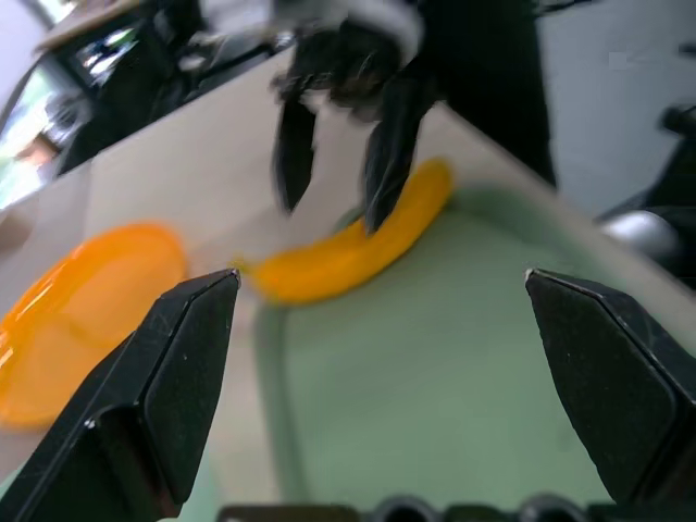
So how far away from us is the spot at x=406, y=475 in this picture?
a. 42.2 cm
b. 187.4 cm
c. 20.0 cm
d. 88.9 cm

c. 20.0 cm

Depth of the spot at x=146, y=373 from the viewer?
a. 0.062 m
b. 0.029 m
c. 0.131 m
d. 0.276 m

a. 0.062 m

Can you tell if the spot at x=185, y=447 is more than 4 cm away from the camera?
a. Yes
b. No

a. Yes

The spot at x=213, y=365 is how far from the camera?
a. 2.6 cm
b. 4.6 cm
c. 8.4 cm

c. 8.4 cm

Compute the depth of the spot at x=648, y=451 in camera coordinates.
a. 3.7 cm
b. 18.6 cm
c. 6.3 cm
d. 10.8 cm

c. 6.3 cm

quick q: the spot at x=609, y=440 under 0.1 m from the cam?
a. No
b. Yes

b. Yes

